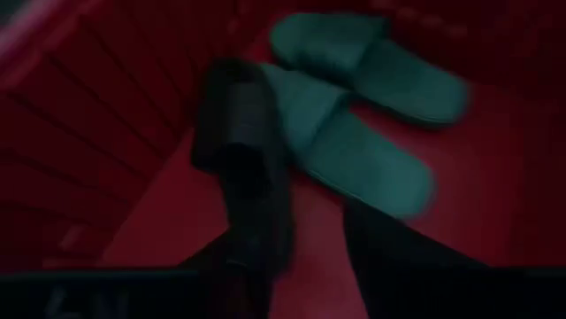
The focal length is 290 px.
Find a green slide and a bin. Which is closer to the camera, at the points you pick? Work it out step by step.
Green slide: at (334, 45), depth ≈ 33.6 cm
Bin: at (109, 203), depth ≈ 30.2 cm
Compare the depths: 30.2 < 33.6
Closer to the camera: bin
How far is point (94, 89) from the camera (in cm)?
23.2
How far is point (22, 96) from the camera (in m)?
0.187
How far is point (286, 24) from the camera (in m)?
0.366
